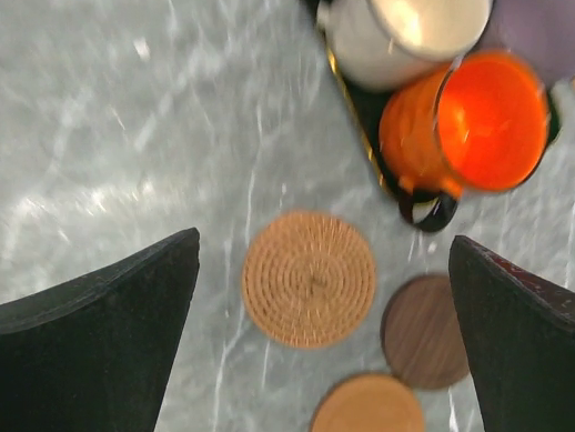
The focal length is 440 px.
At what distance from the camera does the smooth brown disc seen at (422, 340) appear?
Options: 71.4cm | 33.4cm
33.4cm
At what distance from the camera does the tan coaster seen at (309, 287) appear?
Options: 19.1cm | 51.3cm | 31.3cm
31.3cm
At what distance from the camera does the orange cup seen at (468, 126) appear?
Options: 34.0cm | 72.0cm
34.0cm
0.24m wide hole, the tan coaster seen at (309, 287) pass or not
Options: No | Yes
Yes
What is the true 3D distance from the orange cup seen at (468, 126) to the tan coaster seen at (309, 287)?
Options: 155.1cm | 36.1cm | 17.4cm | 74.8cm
17.4cm
